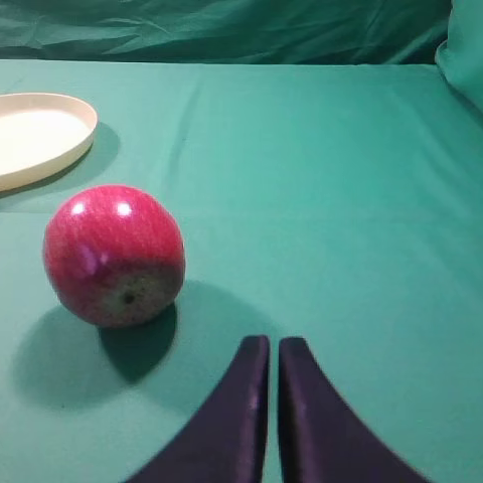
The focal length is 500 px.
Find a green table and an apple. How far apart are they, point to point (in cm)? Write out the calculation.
Green table: pixel (351, 222), depth: about 39.1 cm
Apple: pixel (113, 256), depth: about 26.0 cm
Gap in the image plane: about 14.8 cm
Depth gap = 39.1 - 26.0 = 13.1 cm
Total distance = sqrt(gap in the image plane^2 + depth gap^2) = sqrt(14.8^2 + 13.1^2) = 19.8 cm
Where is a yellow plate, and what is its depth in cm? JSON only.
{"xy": [9, 142], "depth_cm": 49.9}
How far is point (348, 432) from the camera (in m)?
0.08
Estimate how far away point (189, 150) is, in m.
0.48
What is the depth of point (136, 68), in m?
0.66
